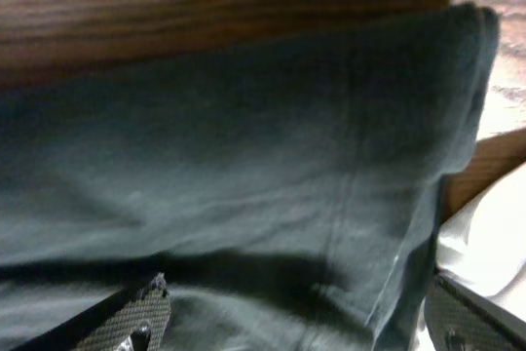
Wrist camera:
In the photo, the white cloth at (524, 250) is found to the right of the gripper.
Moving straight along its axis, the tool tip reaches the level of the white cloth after 0.7 inches.
